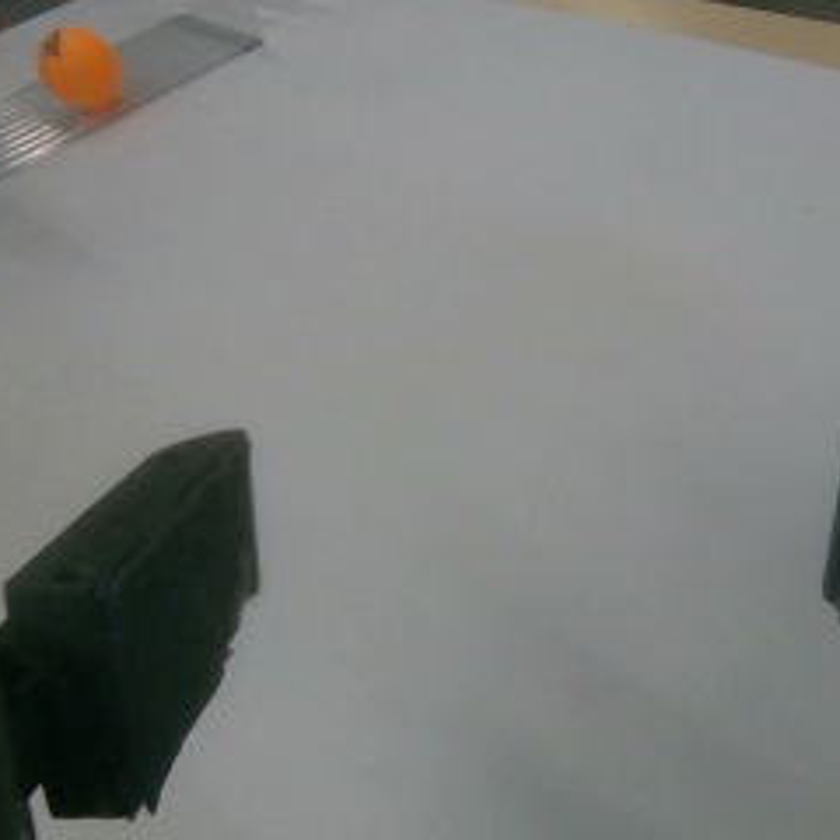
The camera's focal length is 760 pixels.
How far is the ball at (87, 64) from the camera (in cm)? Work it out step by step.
Physical span ≈ 3.9 cm
Edge pixels: (55, 97), (107, 45)
Span in pixels = √((107 − 55)² + (97 − 45)²) = 74 px
Distance from the camera = focal length × physical span ÷ span in pixels = 760 × 3.9 ÷ 74 = 40.1 cm
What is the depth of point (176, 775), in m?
0.180
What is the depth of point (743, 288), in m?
0.272
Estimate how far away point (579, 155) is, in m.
0.341
